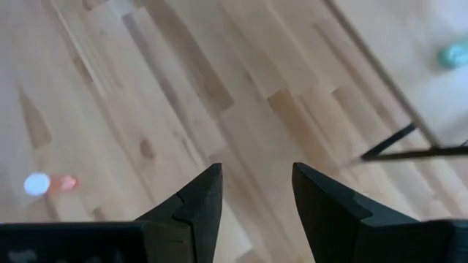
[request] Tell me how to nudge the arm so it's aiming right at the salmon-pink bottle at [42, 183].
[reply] For a straight-on approach to the salmon-pink bottle at [42, 183], shift the end effector 25.4 centimeters to the left and 10.7 centimeters down.
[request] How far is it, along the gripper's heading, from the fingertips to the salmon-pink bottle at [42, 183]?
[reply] In the pointing direction, the distance still to close between the jaws and the salmon-pink bottle at [42, 183] is 15.2 centimeters.
